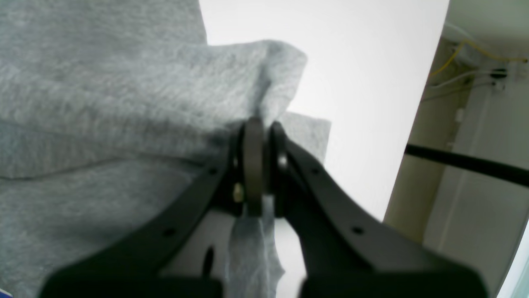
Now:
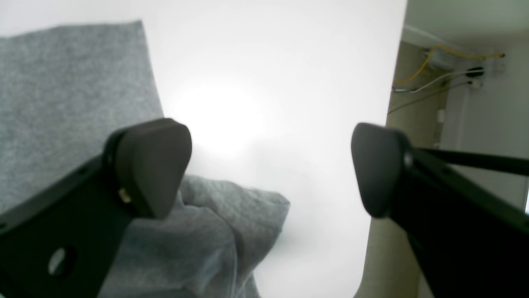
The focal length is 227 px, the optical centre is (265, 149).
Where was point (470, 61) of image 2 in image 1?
[496, 62]
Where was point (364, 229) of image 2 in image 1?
hidden
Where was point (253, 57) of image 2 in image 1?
[272, 35]
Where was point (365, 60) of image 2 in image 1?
[401, 50]
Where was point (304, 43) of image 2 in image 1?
[333, 23]
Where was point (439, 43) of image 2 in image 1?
[469, 37]
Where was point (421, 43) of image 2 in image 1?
[450, 36]
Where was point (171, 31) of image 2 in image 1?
out of view
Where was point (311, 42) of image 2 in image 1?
[341, 23]
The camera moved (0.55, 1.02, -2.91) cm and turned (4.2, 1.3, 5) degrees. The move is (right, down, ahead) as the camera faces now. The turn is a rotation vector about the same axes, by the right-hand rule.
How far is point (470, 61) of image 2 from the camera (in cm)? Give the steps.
Match in image 1: (496, 62)
Lens distortion: small
With the camera's turn undone = (496, 62) rotated by (-4.2, -1.3, -5) degrees = (472, 64)
Shift in y = 64 − 61 = 3 px, too small to triangulate
Depth ≈ 128.5 cm
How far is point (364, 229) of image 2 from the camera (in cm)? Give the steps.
Match in image 1: hidden, so can't triangulate
Depth ≈ 29.0 cm
